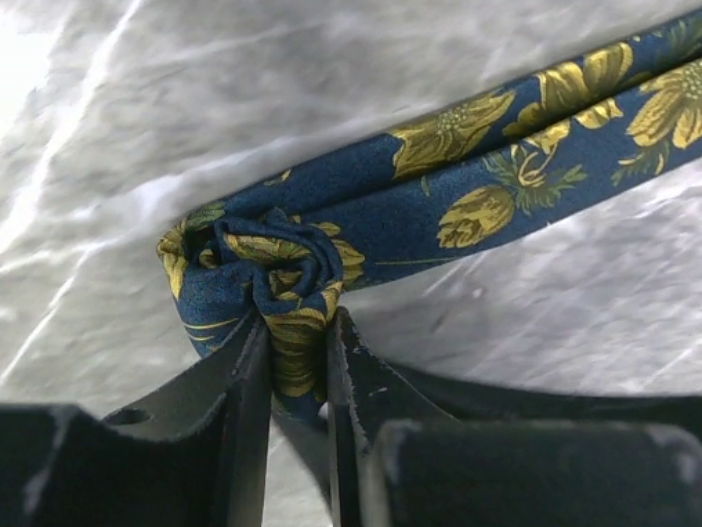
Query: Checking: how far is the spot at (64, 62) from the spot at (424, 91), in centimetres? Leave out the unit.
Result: 9.2
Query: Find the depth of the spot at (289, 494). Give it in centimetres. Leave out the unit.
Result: 24.2
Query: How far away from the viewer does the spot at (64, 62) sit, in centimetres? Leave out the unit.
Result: 11.7
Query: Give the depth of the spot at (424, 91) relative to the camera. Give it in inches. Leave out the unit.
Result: 5.9
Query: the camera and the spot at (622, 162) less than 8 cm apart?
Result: no
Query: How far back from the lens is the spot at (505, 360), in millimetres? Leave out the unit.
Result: 235
